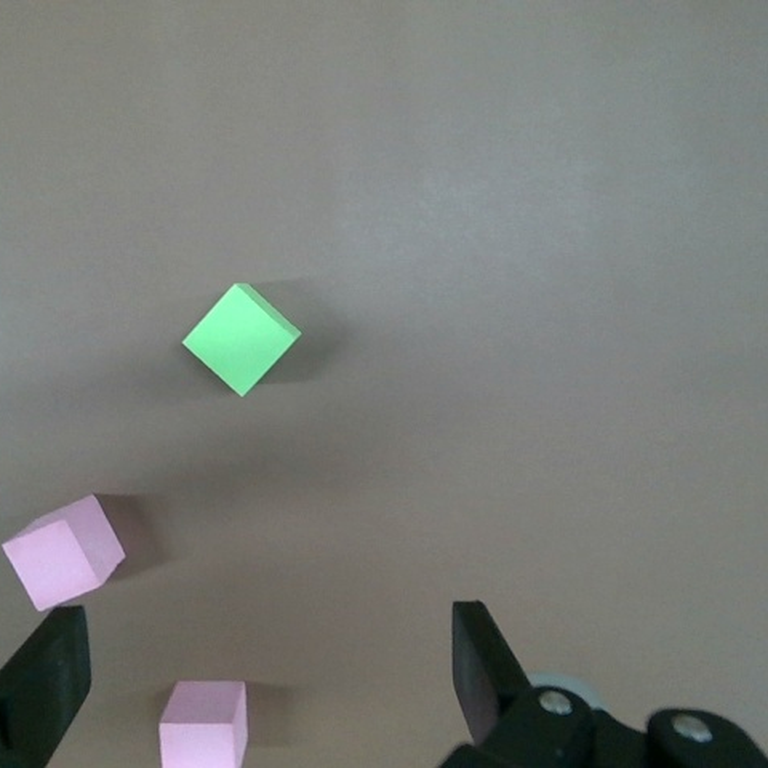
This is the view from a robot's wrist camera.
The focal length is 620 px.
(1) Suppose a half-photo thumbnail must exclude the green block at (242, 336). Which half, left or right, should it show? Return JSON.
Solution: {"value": "right"}
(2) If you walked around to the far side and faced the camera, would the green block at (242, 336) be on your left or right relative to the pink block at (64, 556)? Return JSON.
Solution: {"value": "left"}
